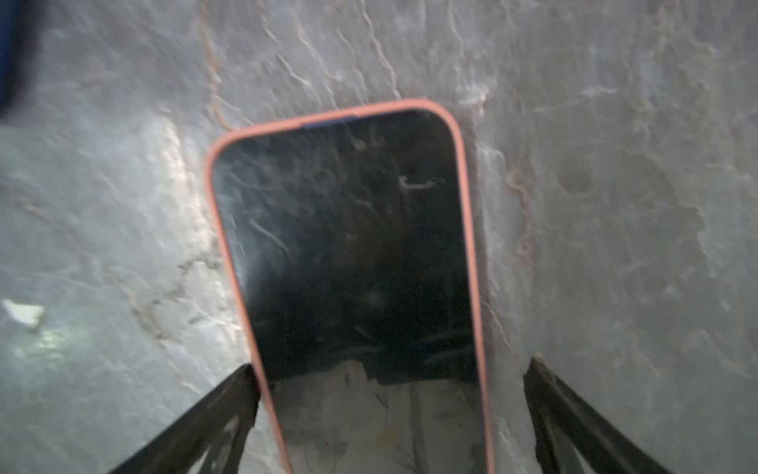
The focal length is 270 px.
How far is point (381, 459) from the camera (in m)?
0.098
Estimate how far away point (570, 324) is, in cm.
10.4
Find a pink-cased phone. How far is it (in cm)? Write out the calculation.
Pixel: (344, 246)
Edge pixels: (237, 309), (478, 284)
Apparent size = √((478 − 237)² + (309 − 284)²) = 242 px
Physical size ≈ 7.8 cm
Depth = focal length × physical size ÷ apparent size = 270 × 7.8 ÷ 242 = 8.7 cm
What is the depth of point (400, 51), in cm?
8.3
